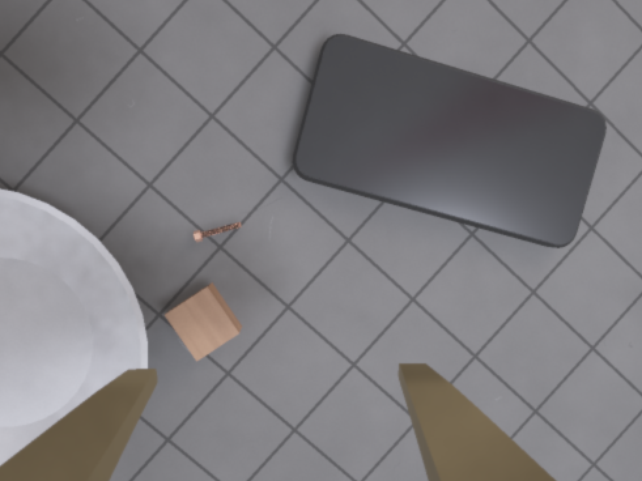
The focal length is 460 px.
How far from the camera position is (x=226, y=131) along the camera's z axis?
21.6 centimetres

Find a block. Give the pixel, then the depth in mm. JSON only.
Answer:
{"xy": [204, 322], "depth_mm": 207}

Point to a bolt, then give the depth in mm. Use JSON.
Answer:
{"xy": [215, 232], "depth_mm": 215}

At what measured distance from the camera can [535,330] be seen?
233 mm

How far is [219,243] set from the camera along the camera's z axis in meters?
0.219

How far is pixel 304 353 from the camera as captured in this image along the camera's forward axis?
0.224 meters

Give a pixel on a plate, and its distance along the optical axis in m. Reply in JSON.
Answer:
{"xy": [47, 320], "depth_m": 0.211}

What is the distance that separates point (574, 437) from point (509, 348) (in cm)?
6.0

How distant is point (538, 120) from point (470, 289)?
0.087 m

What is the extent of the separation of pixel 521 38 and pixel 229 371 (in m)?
0.215

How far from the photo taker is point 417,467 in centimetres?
23.2

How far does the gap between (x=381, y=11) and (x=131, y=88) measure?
0.122 metres

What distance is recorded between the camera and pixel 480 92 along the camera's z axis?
21.6 cm

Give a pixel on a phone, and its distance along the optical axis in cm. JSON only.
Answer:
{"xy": [447, 143], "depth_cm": 21.6}

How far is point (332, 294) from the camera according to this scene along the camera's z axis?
22.4cm

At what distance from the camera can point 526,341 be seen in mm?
233

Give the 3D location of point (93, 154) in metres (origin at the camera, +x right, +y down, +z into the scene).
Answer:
(-0.105, -0.040, 0.212)

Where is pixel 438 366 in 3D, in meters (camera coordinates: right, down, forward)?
(0.059, 0.063, 0.230)
